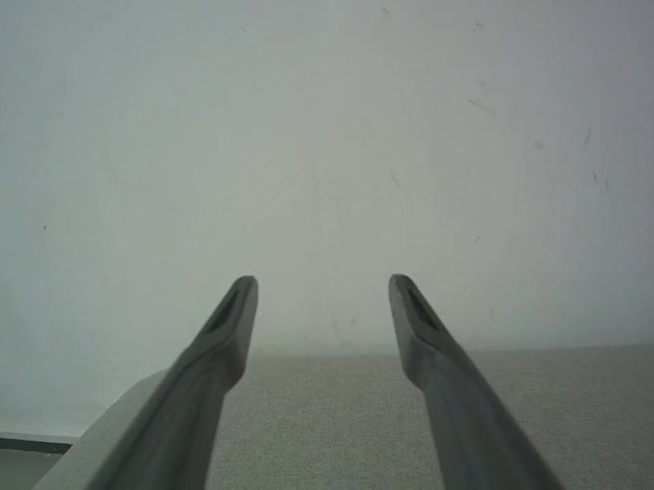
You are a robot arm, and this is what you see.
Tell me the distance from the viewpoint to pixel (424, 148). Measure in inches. 18.7 in
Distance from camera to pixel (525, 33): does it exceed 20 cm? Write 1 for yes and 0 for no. 1
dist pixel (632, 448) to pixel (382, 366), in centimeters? 24.7 cm
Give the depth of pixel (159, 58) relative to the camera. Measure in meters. 0.488 m
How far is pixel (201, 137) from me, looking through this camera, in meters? 0.522 m
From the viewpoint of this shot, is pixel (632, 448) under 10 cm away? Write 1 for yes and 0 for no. 0
